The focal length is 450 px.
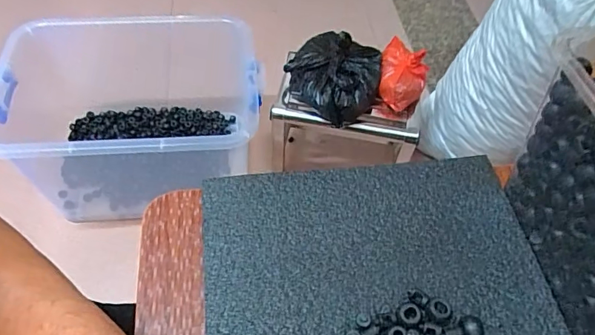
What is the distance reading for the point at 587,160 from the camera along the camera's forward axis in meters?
0.275

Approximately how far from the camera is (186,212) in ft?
1.186

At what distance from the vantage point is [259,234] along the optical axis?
33.9 centimetres

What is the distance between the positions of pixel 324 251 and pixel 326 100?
0.557m

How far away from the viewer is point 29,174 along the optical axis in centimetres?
97.2

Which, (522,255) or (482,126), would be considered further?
(482,126)

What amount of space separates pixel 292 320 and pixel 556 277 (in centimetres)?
19.7

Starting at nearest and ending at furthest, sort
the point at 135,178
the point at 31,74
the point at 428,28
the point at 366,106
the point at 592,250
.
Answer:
the point at 592,250 → the point at 366,106 → the point at 135,178 → the point at 31,74 → the point at 428,28

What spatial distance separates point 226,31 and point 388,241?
0.724 m

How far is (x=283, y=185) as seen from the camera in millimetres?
368

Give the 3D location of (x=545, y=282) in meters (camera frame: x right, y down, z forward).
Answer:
(0.186, 0.086, 0.330)

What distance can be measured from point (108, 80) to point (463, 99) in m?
0.810

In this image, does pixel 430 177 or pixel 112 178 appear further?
pixel 112 178

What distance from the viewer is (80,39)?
1005 millimetres

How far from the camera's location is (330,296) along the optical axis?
1.029ft

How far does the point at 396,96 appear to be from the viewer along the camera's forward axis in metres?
0.876

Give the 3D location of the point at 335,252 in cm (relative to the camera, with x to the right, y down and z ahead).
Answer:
(2.8, 6.4, 33.3)

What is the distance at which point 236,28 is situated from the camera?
3.078 ft

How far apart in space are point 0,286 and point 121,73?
0.890 metres

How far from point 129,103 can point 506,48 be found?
2.827 ft

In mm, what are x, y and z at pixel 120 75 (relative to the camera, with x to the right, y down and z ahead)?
(-418, -217, 1076)

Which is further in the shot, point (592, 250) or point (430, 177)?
point (430, 177)

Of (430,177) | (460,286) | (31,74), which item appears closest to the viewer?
(460,286)
